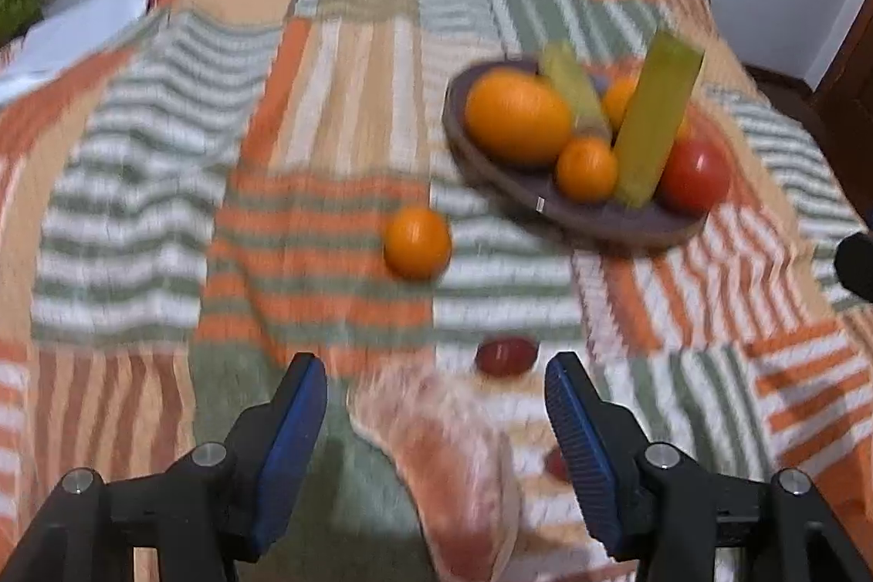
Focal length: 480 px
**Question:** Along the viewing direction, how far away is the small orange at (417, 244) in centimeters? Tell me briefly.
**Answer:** Looks like 22.2 cm.

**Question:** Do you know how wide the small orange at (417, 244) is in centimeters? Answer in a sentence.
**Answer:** I'd estimate 3.3 cm.

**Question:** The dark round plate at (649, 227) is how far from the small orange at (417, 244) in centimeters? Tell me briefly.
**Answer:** roughly 14.5 cm

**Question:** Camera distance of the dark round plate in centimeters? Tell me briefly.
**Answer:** Roughly 26.8 cm.

